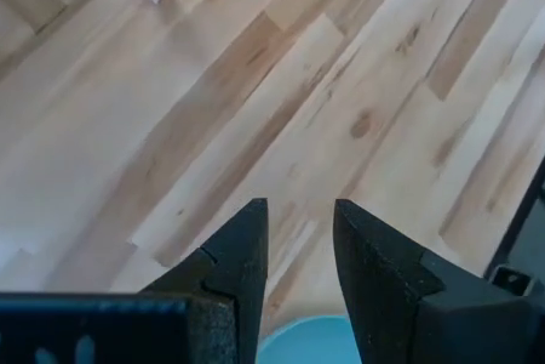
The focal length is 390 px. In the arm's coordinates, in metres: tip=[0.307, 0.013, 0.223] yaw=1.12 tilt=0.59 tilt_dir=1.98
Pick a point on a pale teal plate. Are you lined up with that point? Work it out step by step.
Pale teal plate: pixel (314, 340)
Going straight down, the gripper lands at: (167, 195)
Offset right in the picture ≈ 0.140 m
Offset up in the picture ≈ -0.139 m
Picture right, in the arm's axes = (cos(yaw), sin(yaw)) = (cos(1.12), sin(1.12)) = (0.436, 0.900)
Picture up, in the arm's axes = (-sin(yaw), cos(yaw)) = (-0.900, 0.436)
Move = offset right × picture right + offset up × picture up = 0.140 × (0.436, 0.900) + (-0.139) × (-0.900, 0.436) = (0.186, 0.065) m
New position = tip + move = (0.307, 0.013) + (0.186, 0.065) = (0.493, 0.078) m
Distance to move = √(0.186² + 0.065²) = 0.197 m
Lined up (within 0.02 m)? 0.197 ≥ 0.02, so no
